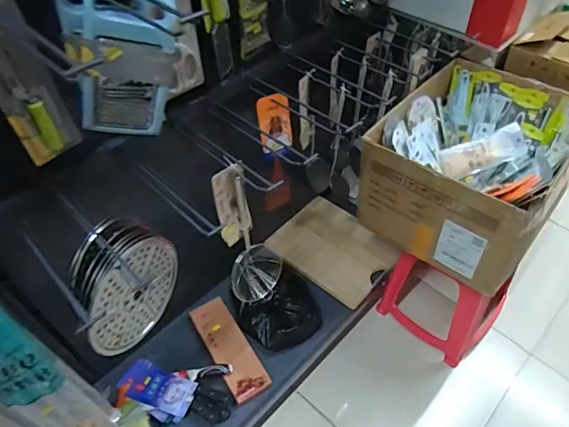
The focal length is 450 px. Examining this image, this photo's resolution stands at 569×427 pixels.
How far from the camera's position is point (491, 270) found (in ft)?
3.330

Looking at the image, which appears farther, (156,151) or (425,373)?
(425,373)

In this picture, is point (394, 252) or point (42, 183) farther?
point (394, 252)

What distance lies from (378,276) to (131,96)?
95.0cm

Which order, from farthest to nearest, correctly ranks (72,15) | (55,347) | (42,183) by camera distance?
(55,347) → (42,183) → (72,15)

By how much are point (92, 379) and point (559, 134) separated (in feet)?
4.587

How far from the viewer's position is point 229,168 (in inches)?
34.61

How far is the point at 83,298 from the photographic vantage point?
0.741 m

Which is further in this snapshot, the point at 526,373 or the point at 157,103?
the point at 526,373

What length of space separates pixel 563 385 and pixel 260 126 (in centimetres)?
120.3

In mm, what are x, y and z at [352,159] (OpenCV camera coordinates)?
(202, -159, 1321)

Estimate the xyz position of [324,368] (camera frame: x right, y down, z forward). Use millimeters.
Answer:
(129, 492, 1419)

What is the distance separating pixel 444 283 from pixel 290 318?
0.558 metres

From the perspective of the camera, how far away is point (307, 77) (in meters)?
1.076

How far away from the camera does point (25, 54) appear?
69.9 centimetres

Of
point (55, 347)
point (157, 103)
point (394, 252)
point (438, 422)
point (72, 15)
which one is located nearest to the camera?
point (72, 15)

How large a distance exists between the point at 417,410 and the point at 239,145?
97.7cm

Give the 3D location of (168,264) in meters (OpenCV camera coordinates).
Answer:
(-0.222, 0.098, 0.888)

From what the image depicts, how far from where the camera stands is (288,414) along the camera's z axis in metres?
1.376

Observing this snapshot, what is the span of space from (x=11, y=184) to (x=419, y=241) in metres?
0.877

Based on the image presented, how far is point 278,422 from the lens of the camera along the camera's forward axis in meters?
1.367

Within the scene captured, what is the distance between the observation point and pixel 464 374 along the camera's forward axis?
4.566 feet

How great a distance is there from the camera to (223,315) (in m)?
1.380
